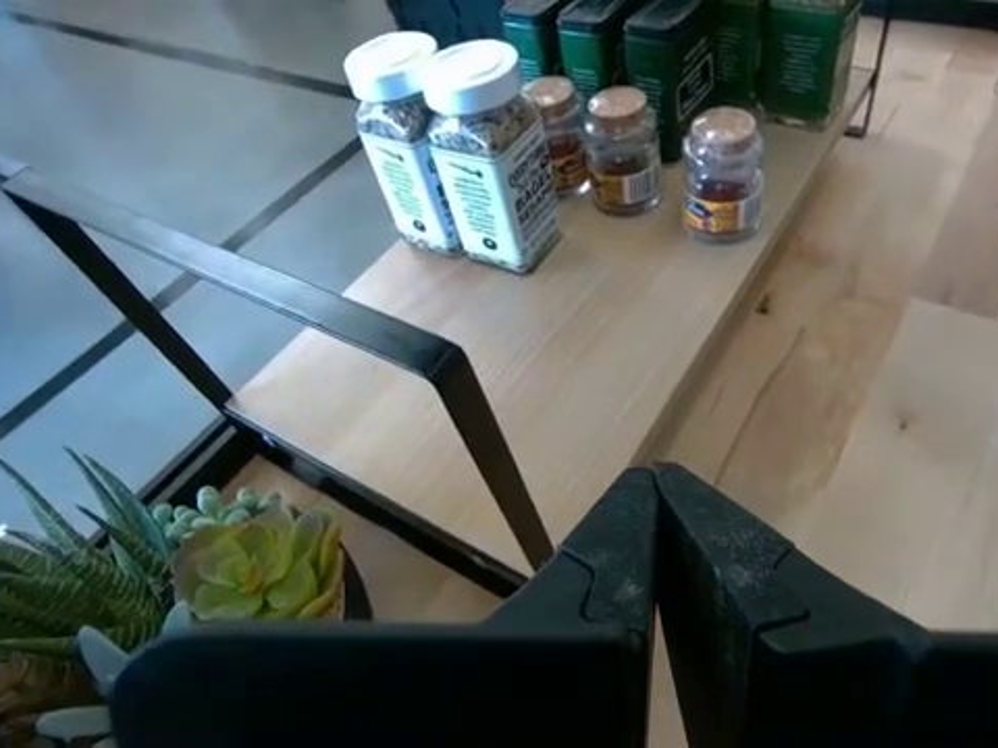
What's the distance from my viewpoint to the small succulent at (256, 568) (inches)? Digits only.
9
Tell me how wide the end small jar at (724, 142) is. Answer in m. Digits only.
0.04
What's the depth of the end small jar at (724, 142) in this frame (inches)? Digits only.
13
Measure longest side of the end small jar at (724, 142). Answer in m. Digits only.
0.07
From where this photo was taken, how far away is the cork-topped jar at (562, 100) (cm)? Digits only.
36
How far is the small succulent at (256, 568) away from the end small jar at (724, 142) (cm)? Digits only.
27
